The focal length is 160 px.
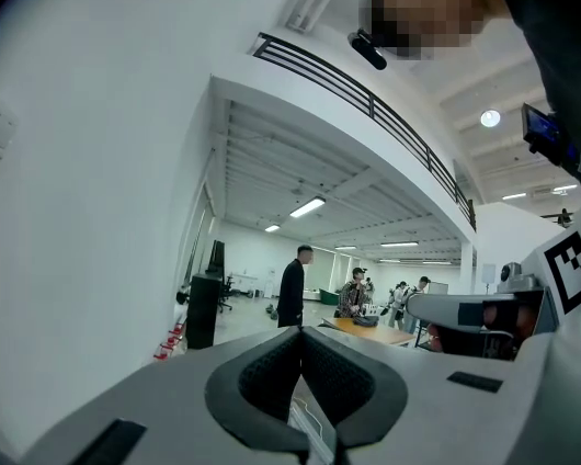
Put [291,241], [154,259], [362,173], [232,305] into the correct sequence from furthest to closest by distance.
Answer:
1. [291,241]
2. [232,305]
3. [362,173]
4. [154,259]

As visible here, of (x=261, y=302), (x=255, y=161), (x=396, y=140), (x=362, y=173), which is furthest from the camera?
(x=261, y=302)

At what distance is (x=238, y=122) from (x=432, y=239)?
5.346 metres

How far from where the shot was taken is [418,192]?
1836 millimetres

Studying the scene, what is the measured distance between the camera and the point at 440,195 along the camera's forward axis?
2.006 meters

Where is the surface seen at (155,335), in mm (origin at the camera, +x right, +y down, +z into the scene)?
(-1257, 904, 1114)

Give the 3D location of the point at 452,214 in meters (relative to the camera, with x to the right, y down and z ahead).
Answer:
(2.803, -0.382, 2.177)

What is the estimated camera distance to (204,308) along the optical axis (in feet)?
6.559

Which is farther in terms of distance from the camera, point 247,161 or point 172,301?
point 247,161

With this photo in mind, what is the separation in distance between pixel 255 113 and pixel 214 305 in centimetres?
242.0

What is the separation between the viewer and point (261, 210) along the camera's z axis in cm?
479.8

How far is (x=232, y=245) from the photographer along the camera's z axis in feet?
18.275

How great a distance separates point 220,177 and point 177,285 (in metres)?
2.065

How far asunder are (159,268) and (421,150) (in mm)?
3930

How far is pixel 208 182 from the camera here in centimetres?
276.8

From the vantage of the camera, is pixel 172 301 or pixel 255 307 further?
pixel 255 307

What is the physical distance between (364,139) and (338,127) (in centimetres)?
31.3

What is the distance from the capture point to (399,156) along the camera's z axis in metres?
1.629

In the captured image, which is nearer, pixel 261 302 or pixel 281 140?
pixel 281 140

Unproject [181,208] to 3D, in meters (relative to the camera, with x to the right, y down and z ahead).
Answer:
(-1.104, -0.254, 1.528)

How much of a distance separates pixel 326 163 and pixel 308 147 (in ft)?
1.228

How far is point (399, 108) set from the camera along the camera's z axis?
7.553ft

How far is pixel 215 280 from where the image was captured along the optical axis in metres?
2.114
